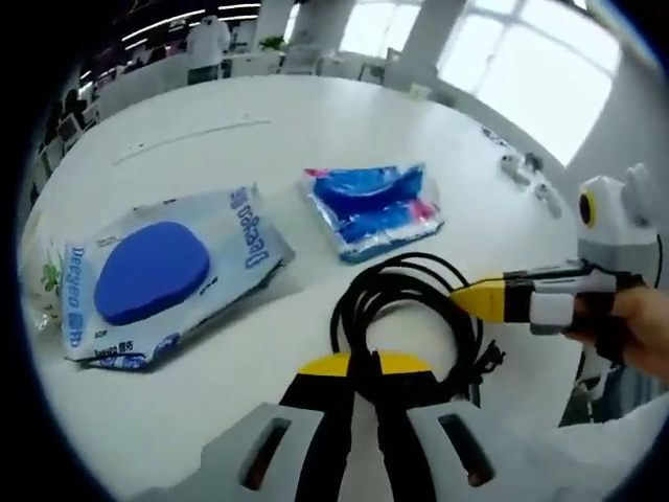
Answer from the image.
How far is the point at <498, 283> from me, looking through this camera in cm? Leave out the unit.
13.1

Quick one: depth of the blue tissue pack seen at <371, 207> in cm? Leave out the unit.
19.6

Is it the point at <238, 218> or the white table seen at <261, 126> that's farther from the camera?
white table seen at <261, 126>

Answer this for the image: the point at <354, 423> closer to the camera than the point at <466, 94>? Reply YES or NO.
YES

